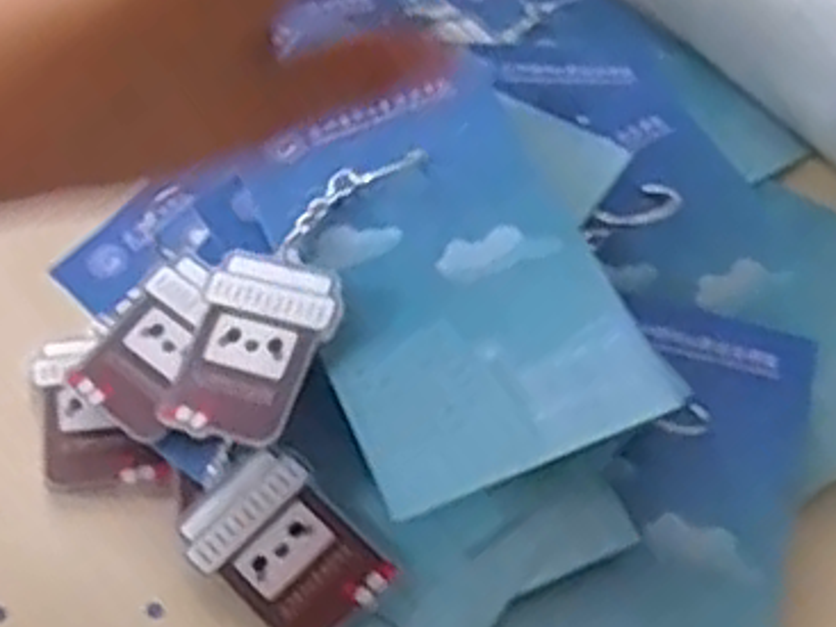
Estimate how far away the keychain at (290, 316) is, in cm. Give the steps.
Endpoints: (421, 154), (171, 430)
True size ≈ 10.3 cm
Size in the image = √((421 − 171)² + (430 − 154)²) = 372 px
Focal length ≈ 1290 px
Depth = focal length × true size / size in the image = 1290 × 10.3 / 372 = 35.7 cm
